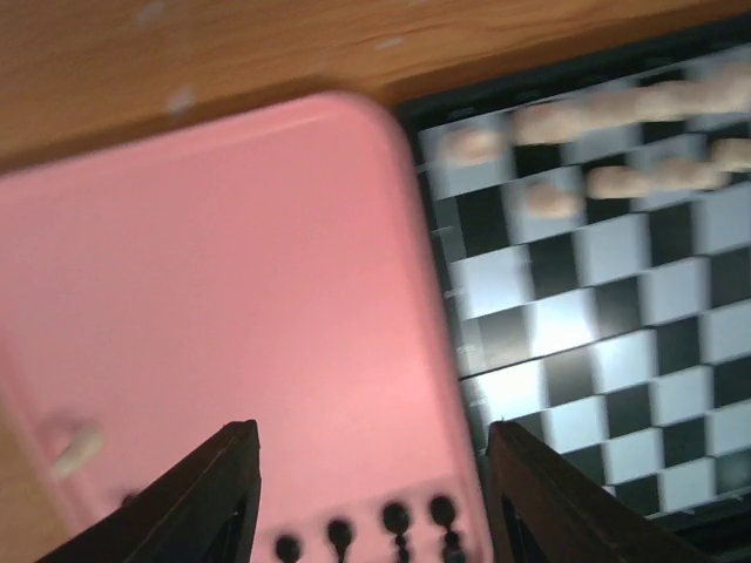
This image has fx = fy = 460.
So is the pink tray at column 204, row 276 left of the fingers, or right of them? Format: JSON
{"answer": "left"}
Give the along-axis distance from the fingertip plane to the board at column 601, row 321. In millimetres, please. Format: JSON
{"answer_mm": 137}
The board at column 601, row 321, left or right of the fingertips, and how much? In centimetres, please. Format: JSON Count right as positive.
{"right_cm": 11.9}
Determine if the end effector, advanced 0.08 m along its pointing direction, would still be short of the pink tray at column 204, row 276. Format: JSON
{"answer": true}
